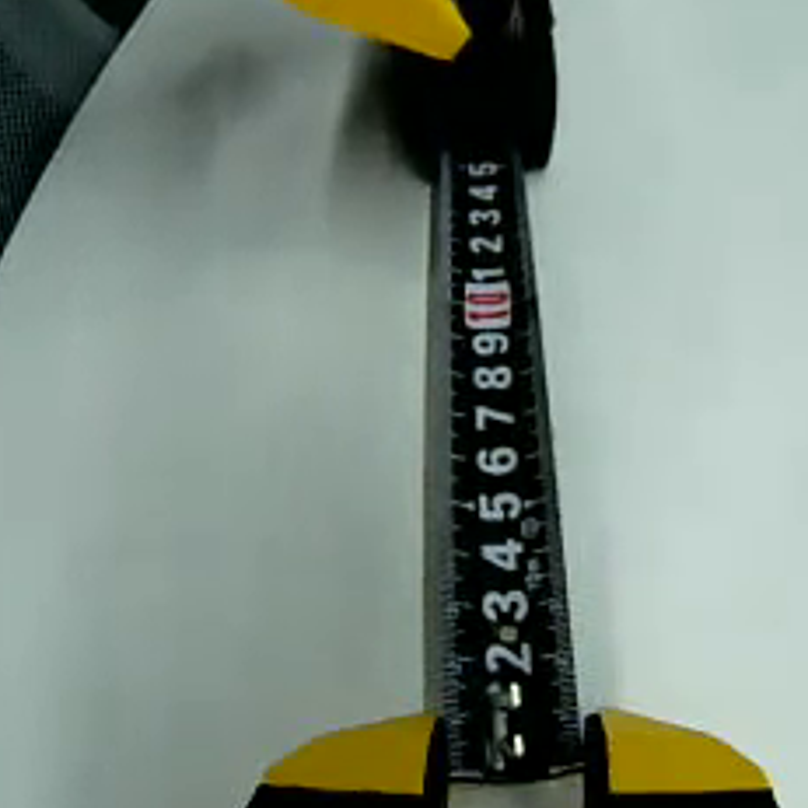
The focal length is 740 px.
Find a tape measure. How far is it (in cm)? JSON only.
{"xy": [501, 666], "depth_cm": 11.4}
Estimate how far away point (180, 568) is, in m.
0.15
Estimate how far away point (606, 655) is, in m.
0.14
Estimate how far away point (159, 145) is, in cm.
24.0
